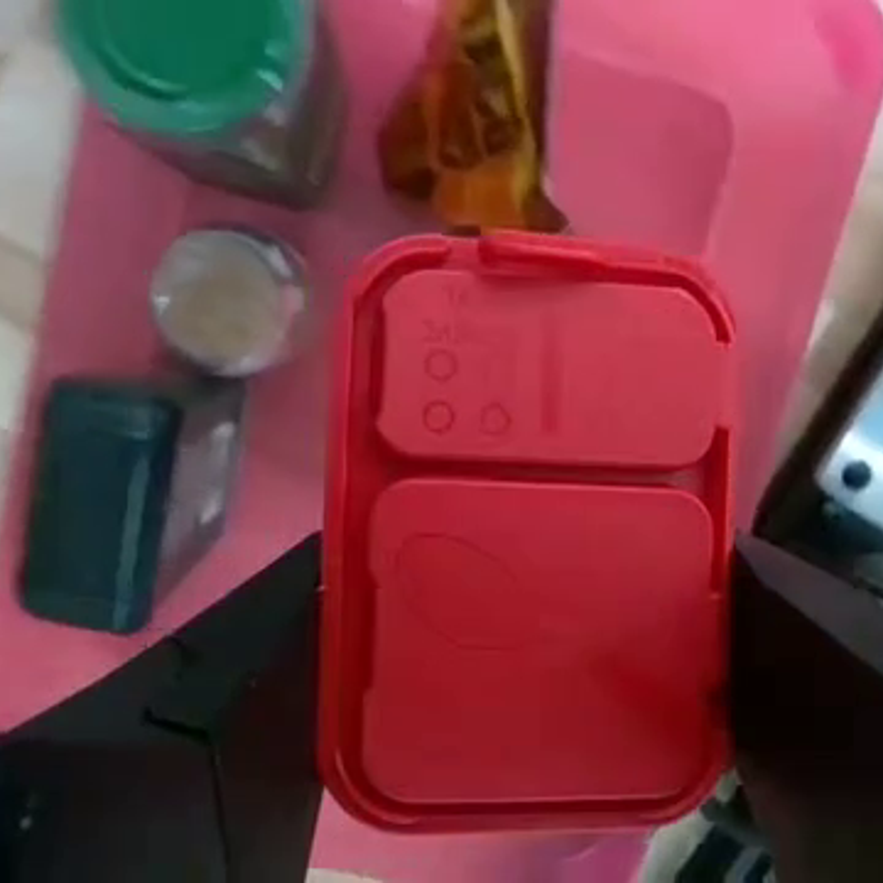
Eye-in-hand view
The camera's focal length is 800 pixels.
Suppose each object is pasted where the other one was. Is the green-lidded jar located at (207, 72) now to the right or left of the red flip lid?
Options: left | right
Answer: right
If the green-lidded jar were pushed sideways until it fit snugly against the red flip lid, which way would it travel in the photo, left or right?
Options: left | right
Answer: right
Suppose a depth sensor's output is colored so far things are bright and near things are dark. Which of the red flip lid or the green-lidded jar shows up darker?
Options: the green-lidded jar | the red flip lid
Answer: the red flip lid
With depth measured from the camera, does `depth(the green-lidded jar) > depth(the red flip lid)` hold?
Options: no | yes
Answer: yes
